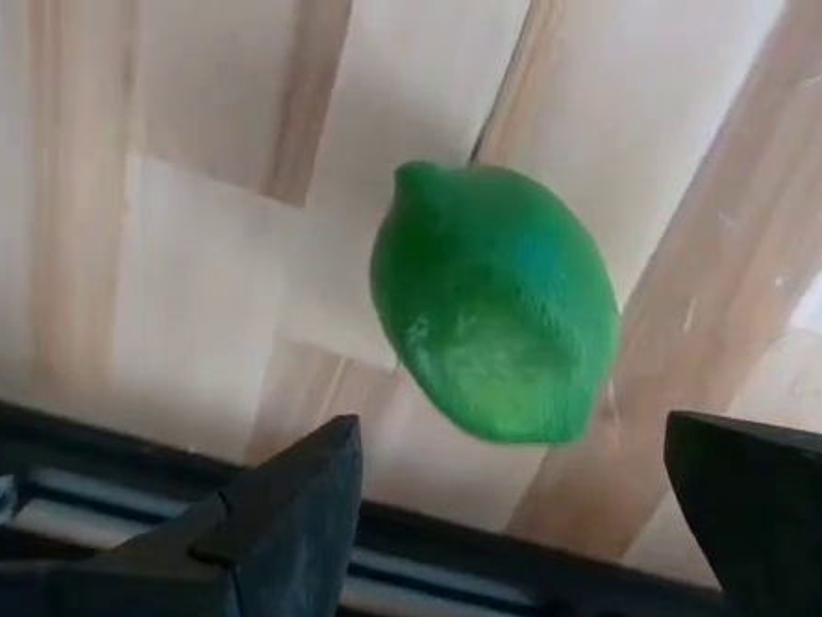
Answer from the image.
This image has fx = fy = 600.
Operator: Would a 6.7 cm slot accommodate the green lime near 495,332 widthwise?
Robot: Yes.
